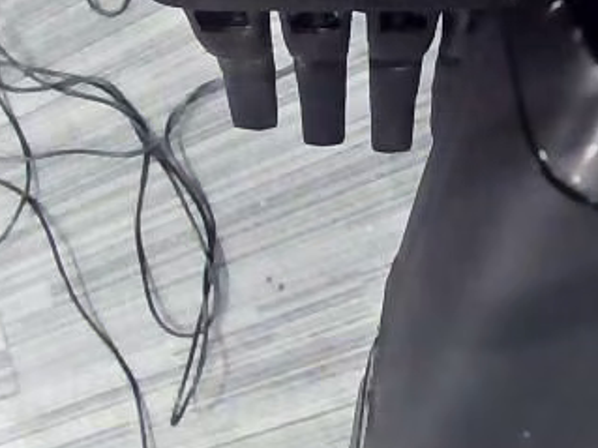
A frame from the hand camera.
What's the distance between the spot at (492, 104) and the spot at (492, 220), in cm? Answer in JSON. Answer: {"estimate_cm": 1.5}
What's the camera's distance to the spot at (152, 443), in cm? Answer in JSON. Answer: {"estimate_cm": 74.9}
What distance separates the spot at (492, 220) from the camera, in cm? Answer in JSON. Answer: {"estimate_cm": 7.2}
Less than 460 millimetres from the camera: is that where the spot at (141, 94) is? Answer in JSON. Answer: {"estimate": false}
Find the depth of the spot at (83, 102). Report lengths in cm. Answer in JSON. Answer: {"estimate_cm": 78.4}
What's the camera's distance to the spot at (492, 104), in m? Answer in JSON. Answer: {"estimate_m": 0.071}
